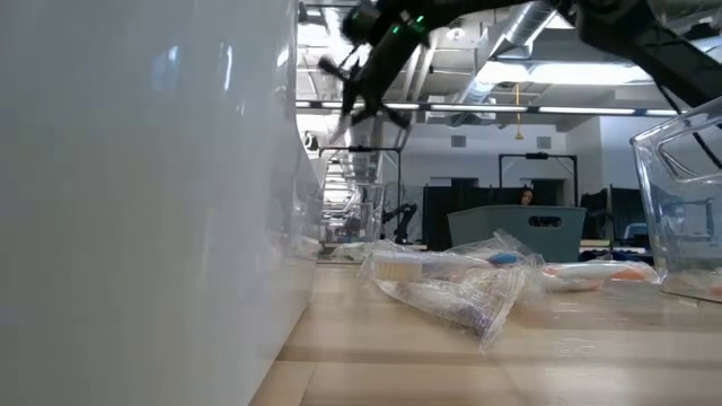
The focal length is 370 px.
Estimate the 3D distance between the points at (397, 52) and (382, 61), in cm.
2.7
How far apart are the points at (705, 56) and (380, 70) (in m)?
0.398
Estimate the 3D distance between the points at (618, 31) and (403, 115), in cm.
30.2
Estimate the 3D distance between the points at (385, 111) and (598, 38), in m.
0.315
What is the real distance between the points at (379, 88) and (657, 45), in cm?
35.9
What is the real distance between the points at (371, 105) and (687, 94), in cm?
41.3
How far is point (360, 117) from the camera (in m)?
0.615
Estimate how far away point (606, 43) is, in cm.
47.5
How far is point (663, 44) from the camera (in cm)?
42.4
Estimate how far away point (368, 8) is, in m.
0.623
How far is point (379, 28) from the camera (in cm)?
60.8
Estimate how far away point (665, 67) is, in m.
0.423
